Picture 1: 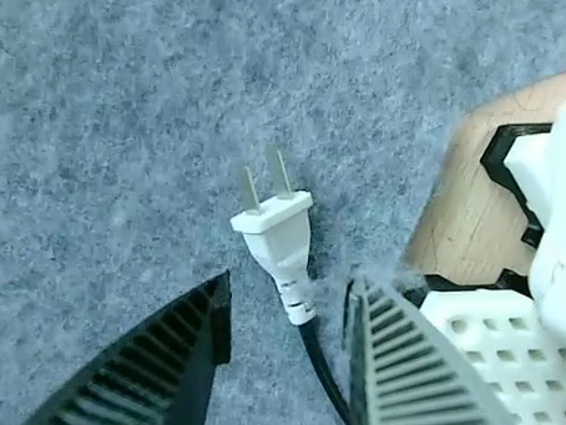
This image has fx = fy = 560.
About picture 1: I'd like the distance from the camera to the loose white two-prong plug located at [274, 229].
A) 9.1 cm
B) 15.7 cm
B)
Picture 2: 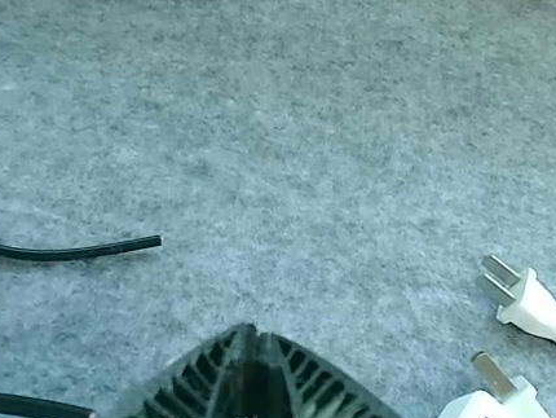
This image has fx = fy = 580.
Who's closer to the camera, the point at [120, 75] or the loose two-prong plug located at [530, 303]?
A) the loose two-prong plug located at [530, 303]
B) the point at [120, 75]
A)
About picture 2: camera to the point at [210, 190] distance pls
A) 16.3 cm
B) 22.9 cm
B)
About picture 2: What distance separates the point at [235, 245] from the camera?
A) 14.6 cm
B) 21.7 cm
B)
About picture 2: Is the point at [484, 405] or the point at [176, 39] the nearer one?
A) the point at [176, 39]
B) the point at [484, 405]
B)
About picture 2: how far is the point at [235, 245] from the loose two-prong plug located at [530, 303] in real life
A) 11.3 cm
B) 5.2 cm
A)
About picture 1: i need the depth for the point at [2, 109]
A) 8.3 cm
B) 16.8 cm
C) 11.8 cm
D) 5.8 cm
B)
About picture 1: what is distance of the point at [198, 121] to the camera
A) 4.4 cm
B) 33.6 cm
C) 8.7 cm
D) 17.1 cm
D)
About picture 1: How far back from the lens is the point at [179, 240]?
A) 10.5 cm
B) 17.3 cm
B)
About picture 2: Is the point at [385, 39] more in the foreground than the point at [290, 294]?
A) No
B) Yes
A)
